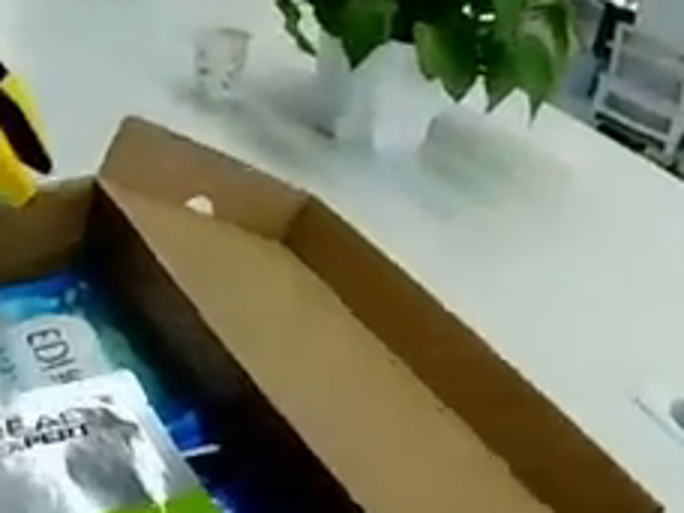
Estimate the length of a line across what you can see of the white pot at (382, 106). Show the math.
True size ≈ 14.0 cm
Opposite edges: (320, 94), (446, 99)
Size in the image = √((446 - 320)² + (99 - 94)²) = 126 px
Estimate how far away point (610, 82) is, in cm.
293.7
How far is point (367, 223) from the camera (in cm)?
52.9
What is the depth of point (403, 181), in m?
0.625
